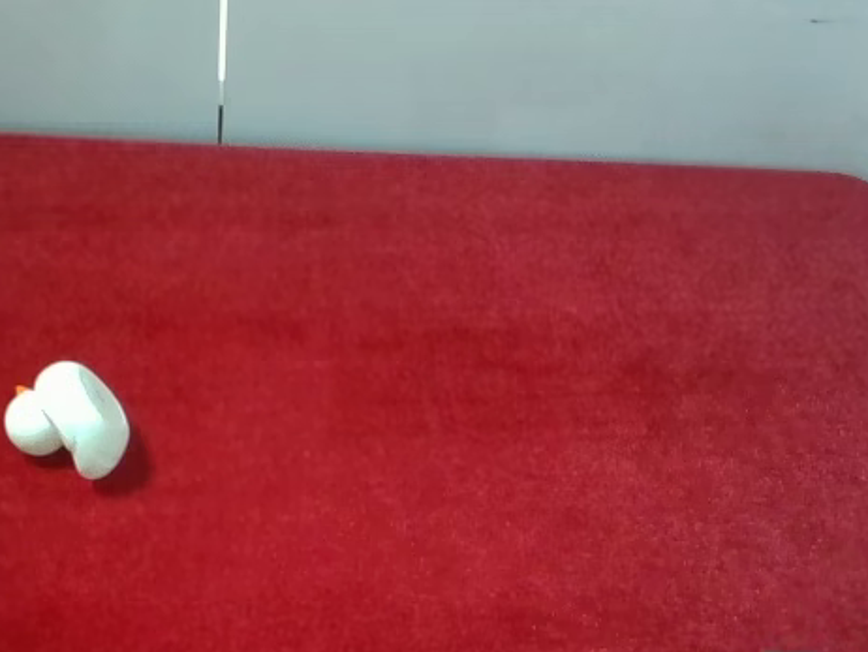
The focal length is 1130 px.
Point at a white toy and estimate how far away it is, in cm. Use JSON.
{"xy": [70, 412], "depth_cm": 46.9}
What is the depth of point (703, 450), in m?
0.529
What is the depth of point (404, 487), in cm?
49.9
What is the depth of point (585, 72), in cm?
66.8
